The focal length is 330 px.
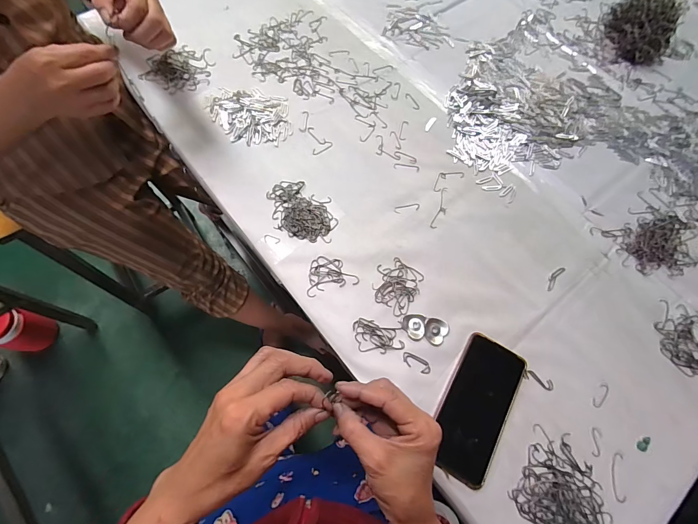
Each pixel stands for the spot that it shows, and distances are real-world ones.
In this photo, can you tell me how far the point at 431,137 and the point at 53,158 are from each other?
0.631 m

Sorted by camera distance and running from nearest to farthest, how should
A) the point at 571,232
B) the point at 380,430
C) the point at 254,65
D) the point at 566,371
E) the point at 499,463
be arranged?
the point at 380,430, the point at 499,463, the point at 566,371, the point at 571,232, the point at 254,65

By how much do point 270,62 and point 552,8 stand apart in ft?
2.030

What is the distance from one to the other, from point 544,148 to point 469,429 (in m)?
0.476

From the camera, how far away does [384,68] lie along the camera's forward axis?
641 millimetres

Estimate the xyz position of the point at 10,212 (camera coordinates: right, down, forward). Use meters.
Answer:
(-0.589, -0.085, 0.583)

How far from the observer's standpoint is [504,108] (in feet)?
1.993

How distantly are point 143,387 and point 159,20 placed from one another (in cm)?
103.4

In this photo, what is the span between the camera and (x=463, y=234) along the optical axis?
51.3 cm

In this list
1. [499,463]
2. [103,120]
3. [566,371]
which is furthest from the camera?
[103,120]

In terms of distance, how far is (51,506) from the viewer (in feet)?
3.152

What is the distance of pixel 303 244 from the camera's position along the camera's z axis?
49.6cm

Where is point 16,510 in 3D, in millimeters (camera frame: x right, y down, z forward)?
(-697, 520, 702)

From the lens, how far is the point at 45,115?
16.15 inches

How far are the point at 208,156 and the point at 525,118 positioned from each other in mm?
554

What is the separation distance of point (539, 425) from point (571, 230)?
295 millimetres

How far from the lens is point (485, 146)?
0.577 meters

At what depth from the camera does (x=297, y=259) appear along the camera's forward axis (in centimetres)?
48.6

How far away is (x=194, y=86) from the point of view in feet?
1.997

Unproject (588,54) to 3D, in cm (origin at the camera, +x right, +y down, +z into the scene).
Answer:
(48.0, -41.5, 67.1)

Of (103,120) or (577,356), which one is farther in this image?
(103,120)

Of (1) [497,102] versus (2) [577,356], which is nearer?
(2) [577,356]

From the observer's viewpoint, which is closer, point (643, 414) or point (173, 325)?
point (643, 414)
